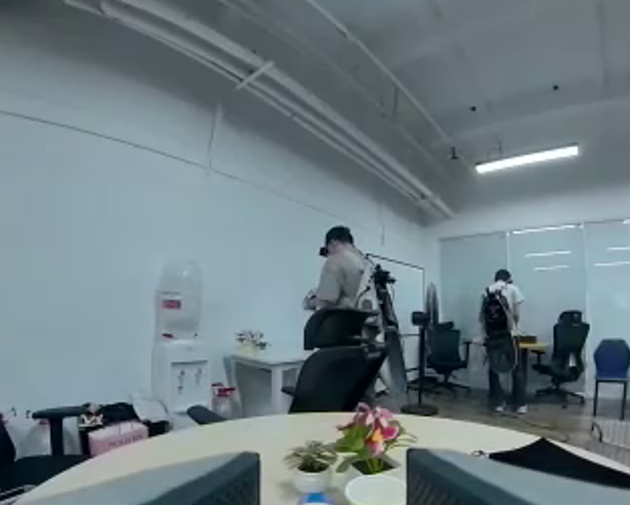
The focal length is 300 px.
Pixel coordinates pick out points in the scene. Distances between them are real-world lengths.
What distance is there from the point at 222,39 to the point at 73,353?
2.14m

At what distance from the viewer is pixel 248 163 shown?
102.96 inches

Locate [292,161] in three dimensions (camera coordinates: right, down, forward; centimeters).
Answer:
(-22.1, -90.0, 301.3)

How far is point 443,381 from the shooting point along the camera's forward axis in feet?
13.02

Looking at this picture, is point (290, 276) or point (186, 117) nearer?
point (186, 117)

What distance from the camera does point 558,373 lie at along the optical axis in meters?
2.71

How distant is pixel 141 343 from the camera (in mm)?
1742

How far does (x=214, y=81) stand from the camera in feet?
8.08

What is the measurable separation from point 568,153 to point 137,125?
4065 mm

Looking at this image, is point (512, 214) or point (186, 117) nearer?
point (186, 117)

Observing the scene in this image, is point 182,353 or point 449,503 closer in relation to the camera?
point 449,503

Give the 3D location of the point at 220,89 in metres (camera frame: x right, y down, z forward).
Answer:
(-0.813, -1.421, 2.495)

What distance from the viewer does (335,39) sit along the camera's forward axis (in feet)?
8.97

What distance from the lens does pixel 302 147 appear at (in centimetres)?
314.9

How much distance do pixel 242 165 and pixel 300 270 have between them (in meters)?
1.07

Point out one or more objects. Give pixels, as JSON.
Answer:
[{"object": "water dispenser", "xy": [178, 324]}]

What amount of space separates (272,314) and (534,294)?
3535 millimetres

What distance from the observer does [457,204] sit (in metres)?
4.69
